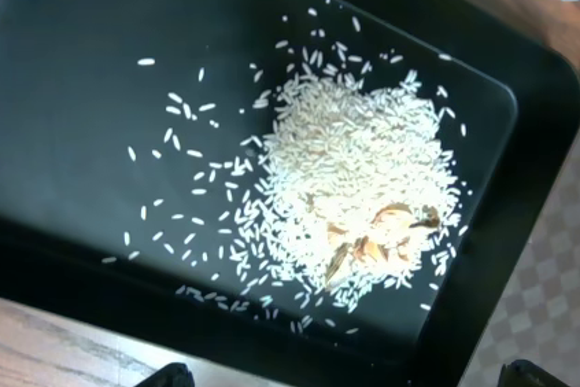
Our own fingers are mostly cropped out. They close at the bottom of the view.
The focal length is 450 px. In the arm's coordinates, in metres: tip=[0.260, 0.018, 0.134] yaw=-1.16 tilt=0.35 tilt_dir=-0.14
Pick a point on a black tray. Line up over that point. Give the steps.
Black tray: at (44, 192)
Going straight down, the gripper lands at: (291, 248)
Gap right in the picture ≈ -0.116 m
Gap up in the picture ≈ 0.030 m
Picture right, in the arm's axes = (cos(yaw), sin(yaw)) = (cos(-1.16), sin(-1.16)) = (0.399, -0.917)
Picture up, in the arm's axes = (-sin(yaw), cos(yaw)) = (0.917, 0.399)
Move = gap right × picture right + gap up × picture up = -0.116 × (0.399, -0.917) + 0.030 × (0.917, 0.399) = (-0.019, 0.118) m
Target = tip + move = (0.260, 0.018) + (-0.019, 0.118) = (0.241, 0.136) m
Length of the move = √((-0.019)² + 0.118²) = 0.120 m
Lined up before moving (within 0.02 m)? 0.120 ≥ 0.02, so no
